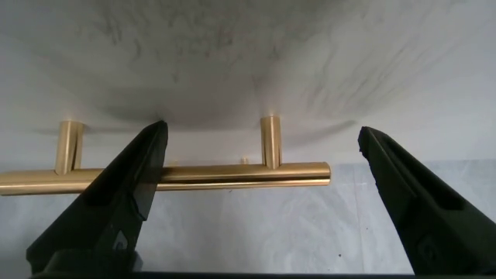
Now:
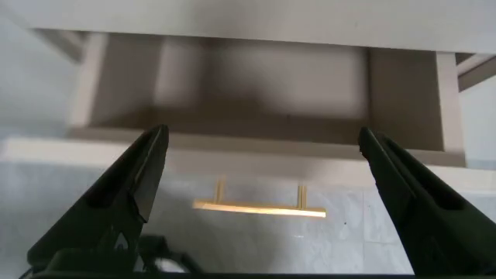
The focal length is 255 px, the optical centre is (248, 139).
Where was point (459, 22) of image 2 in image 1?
out of view
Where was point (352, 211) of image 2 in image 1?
[346, 237]
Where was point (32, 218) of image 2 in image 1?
out of view
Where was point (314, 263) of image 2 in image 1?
out of view
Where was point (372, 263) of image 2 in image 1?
out of view
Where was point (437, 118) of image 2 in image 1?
out of view
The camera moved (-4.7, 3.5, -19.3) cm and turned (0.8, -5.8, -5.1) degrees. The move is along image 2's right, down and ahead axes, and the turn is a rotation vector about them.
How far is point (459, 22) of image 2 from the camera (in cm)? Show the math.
In image 1: out of view, so can't triangulate
Depth by eye ≈ 16.3 cm
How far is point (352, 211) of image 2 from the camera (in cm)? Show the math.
In image 1: (346, 237)
Lens distortion: small
Without the rotation = (346, 237) rotated by (-0.8, 5.8, 5.1) degrees = (368, 256)
Shift in y = 256 − 211 = 45 px
Pixels from centre = 256 − 139 = 117 px
Depth = (focal length × move down − pixels from centre × move ahead) / shift = (255 × 3.5 − 117 × (-19.3)) / 45 = (892.5 − (-2258.1)) / 45 = 3150.6 / 45 = 70.0 cm
